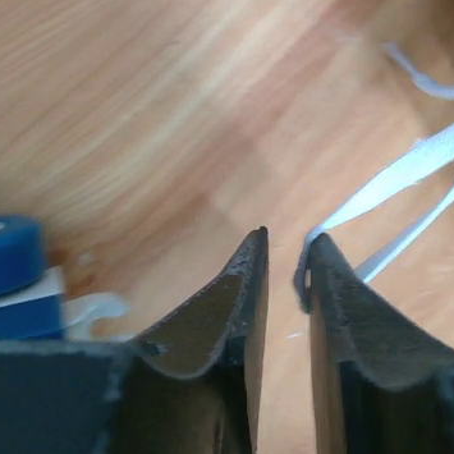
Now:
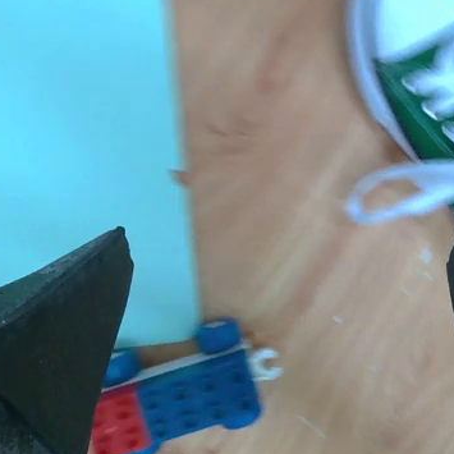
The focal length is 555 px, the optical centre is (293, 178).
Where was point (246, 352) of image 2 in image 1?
[52, 304]
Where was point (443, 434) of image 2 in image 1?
hidden
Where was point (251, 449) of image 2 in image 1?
out of view
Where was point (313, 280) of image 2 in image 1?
[218, 161]
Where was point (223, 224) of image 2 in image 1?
out of view
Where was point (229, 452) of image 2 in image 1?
out of view
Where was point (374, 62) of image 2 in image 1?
out of view
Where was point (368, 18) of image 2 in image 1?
out of view
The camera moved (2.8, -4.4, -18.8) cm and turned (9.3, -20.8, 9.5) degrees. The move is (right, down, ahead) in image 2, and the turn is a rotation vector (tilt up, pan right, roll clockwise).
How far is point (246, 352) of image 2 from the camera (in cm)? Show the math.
Match in image 1: (52, 304)
Lens distortion: small
Without the rotation = (52, 304) rotated by (-9.3, 20.8, -9.5) degrees = (290, 411)
Disparity in y = 411 − 352 = 59 px
Pixels from centre = 411 − 178 = 233 px
Depth = (focal length × move down − pixels from centre × move ahead) ÷ disparity = (555 × (-4.4) − 233 × (-18.8)) ÷ 59 = (-2442 − (-4380.4)) ÷ 59 = 1938.4 ÷ 59 = 32.9 cm
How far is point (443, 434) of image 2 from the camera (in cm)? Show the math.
Match in image 1: hidden, so can't triangulate
Depth by eye ≈ 36.4 cm
